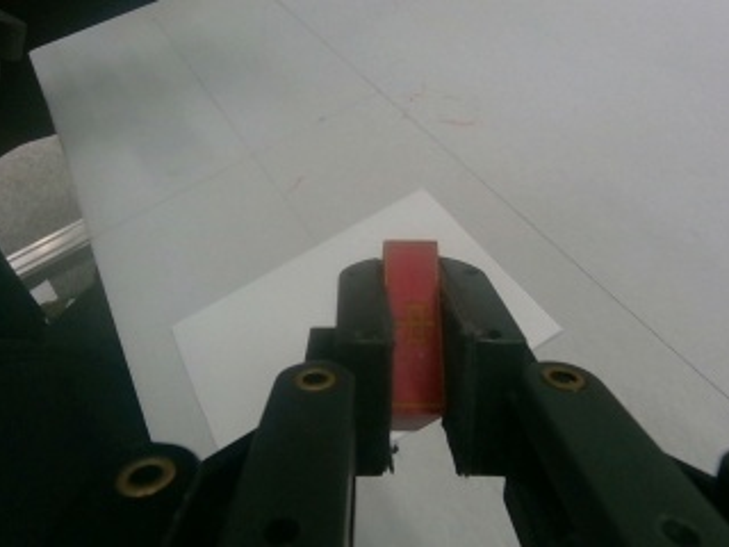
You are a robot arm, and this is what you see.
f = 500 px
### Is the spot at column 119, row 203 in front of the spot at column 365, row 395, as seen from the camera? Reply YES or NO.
NO.

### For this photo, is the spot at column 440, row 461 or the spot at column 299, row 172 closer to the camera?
The spot at column 440, row 461.

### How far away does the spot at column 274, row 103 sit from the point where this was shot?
Approx. 327 mm.

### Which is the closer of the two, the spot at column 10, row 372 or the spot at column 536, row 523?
The spot at column 536, row 523.

